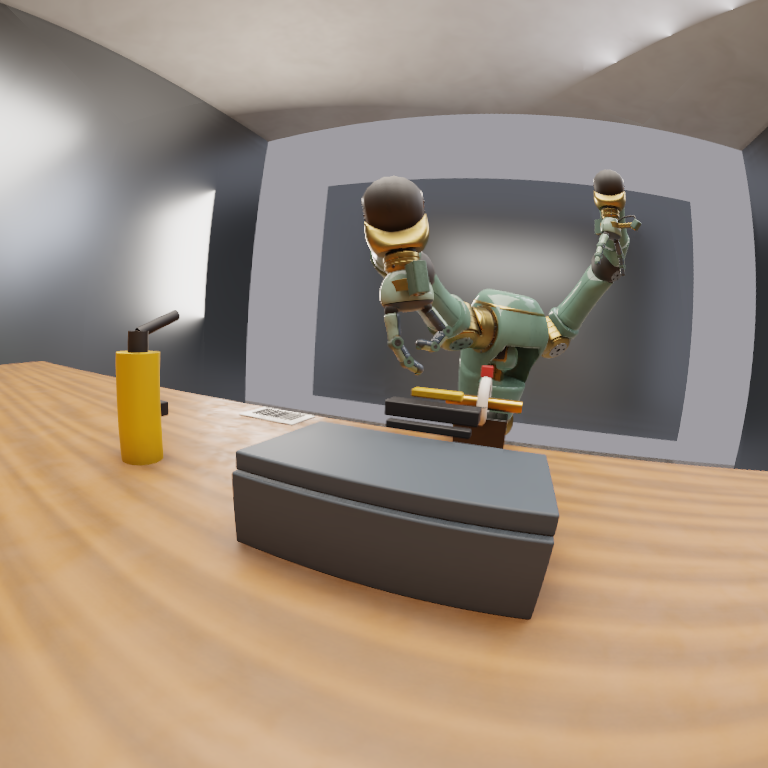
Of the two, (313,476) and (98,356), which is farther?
(98,356)

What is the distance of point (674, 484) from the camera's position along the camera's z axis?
16.30 inches

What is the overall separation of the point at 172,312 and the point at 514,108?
133.79 inches

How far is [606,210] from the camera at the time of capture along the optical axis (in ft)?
1.983

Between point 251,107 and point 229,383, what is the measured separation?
2695mm

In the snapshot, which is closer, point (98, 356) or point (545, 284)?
point (98, 356)

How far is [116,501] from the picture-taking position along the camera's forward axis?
0.288 metres

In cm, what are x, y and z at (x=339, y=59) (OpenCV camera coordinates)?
(-32.8, -239.0, 210.9)

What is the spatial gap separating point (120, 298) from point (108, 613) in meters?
2.871

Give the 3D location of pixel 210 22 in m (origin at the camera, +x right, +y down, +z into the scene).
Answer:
(-1.136, -2.368, 1.530)

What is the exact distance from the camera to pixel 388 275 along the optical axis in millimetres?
376

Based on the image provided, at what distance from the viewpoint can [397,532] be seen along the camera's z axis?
218mm

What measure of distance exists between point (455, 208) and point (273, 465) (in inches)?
188.95

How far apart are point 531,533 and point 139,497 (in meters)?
0.338

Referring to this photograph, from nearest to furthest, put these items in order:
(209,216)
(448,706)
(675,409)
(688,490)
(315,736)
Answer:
(315,736), (448,706), (688,490), (209,216), (675,409)

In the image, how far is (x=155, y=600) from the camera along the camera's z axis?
18.0cm

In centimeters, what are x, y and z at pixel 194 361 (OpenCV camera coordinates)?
(-168.0, -19.9, 312.2)

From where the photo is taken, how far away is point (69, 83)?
53.31 inches

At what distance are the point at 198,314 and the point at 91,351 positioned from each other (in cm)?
111.6

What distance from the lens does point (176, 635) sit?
0.157m

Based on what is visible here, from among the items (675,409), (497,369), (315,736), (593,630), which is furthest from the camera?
(675,409)

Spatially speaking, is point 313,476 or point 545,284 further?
point 545,284

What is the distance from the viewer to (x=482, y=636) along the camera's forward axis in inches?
7.26
